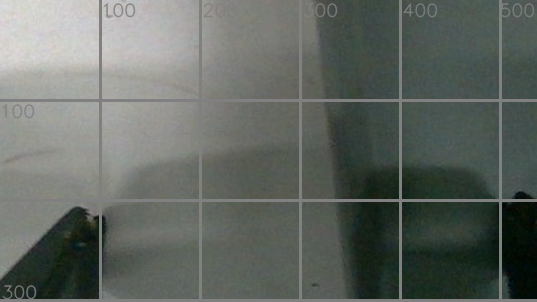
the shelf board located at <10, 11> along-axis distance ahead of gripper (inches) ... 1.1
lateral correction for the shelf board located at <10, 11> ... left
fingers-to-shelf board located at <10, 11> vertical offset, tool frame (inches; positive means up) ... 1.0
